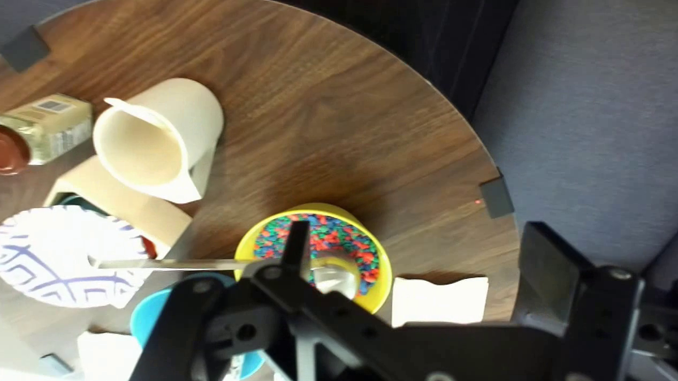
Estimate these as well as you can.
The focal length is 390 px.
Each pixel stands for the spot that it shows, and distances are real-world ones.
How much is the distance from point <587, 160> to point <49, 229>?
47.7 in
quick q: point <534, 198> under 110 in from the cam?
yes
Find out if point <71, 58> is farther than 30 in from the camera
no
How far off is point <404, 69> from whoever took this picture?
15.2 in
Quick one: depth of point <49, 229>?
16.4 in
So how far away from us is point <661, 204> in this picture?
44.5 in
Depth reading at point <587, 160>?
43.0 in
